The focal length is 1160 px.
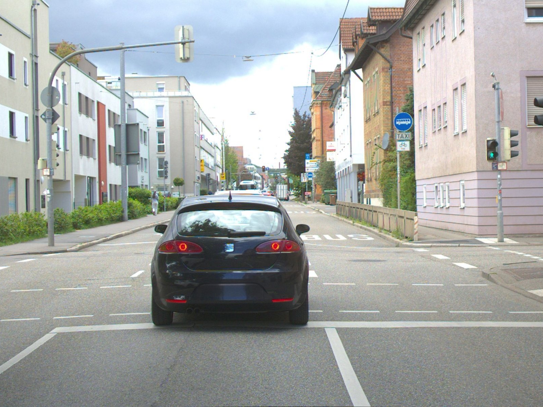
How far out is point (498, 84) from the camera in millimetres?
31574

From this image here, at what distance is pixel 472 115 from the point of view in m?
33.8

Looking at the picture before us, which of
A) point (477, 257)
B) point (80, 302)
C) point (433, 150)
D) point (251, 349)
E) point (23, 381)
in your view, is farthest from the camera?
point (433, 150)

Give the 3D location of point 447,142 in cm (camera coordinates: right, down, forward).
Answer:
(588, -203, 3891)

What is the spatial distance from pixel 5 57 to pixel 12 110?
2.62 m

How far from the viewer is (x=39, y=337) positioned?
1243cm

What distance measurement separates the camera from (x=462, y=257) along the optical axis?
82.5 feet

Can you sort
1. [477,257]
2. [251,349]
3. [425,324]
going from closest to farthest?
[251,349], [425,324], [477,257]

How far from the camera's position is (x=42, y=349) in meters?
11.6

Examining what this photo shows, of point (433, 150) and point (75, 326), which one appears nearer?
point (75, 326)

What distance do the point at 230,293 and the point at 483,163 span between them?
2124 centimetres

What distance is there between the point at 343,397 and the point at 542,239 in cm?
2322

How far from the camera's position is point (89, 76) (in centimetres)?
7664

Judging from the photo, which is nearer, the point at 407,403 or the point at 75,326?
the point at 407,403

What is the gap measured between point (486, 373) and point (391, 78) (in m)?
47.6

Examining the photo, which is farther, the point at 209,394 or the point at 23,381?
the point at 23,381

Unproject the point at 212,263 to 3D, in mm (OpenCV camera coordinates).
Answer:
(-608, 612, 11934)

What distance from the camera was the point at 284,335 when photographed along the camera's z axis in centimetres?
1216

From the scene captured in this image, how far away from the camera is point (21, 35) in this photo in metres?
56.9

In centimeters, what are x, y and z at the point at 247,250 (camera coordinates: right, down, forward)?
(-24, 48, 1203)

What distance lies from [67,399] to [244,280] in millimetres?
3474

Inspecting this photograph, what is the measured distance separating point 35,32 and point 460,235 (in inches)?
1269

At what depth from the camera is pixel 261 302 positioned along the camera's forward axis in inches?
466
